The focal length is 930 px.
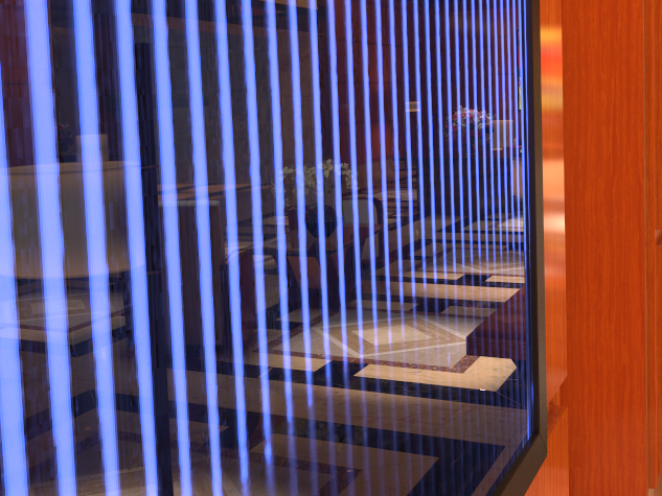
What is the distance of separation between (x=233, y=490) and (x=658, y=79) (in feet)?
9.13

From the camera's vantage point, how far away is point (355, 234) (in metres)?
0.57

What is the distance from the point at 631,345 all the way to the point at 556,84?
182 centimetres

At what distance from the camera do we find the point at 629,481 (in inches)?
122

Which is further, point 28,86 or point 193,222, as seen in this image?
point 193,222

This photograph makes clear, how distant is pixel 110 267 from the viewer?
353mm

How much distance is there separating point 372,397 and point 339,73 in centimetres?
21

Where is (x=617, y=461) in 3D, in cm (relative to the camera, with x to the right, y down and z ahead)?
(92, 68, 311)

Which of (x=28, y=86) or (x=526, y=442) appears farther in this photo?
(x=526, y=442)

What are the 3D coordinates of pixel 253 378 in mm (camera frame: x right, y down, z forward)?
(-38, 64, 461)

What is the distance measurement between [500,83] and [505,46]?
0.04m

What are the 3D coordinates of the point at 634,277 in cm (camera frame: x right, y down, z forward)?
(95, 9, 299)

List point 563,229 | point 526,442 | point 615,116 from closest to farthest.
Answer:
point 526,442 → point 563,229 → point 615,116

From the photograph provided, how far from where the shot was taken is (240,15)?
1.43ft

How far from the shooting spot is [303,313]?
511 millimetres

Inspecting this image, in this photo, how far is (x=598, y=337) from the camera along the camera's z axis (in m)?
3.07

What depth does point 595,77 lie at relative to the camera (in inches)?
116

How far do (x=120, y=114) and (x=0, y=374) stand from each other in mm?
110

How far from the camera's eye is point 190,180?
401 mm

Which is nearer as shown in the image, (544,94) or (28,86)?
(28,86)

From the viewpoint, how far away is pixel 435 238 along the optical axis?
72cm

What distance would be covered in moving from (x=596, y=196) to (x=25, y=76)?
2853 mm

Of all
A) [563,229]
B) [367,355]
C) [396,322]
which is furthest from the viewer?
[563,229]
